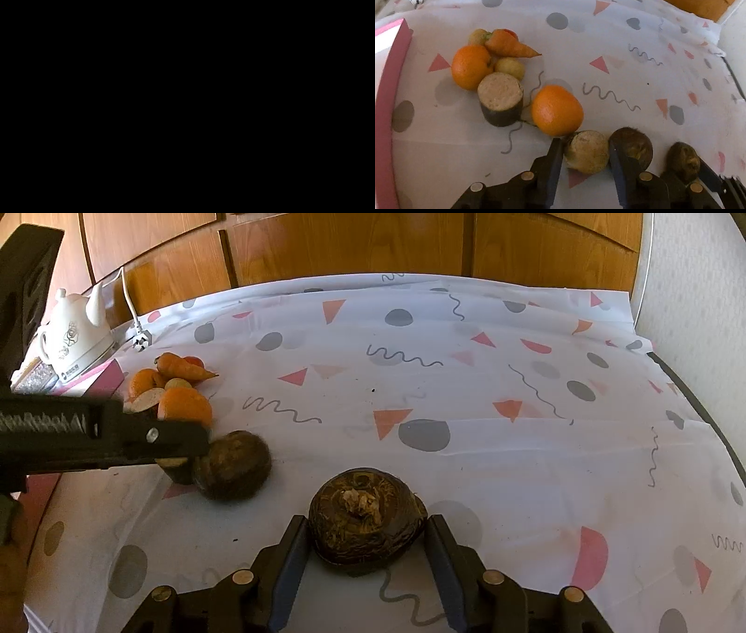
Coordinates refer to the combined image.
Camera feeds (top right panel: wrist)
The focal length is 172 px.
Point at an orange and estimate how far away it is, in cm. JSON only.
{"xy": [557, 110], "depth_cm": 11.4}
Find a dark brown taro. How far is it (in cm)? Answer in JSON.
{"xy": [633, 148], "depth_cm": 13.0}
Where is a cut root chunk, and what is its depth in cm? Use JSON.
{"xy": [501, 100], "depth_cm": 10.9}
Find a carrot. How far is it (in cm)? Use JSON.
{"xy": [508, 45], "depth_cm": 13.0}
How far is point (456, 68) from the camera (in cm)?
10.4
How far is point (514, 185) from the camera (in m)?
0.069
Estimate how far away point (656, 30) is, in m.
0.292
